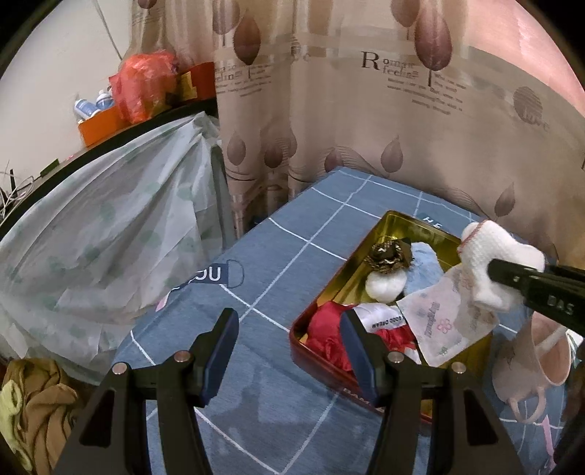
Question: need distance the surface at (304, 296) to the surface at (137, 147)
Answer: Approximately 55.2 centimeters.

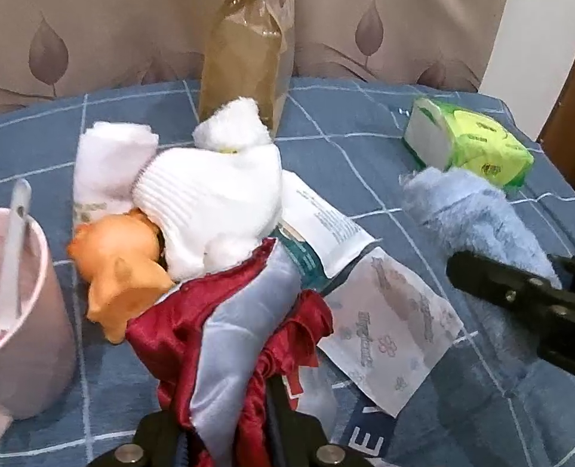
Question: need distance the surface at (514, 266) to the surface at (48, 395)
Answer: Approximately 24.0 centimeters.

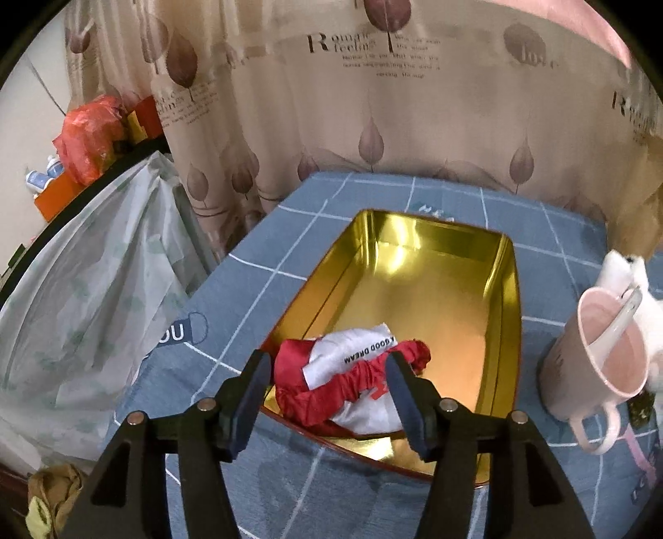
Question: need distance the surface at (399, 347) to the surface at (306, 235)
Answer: Approximately 21.6 centimeters.

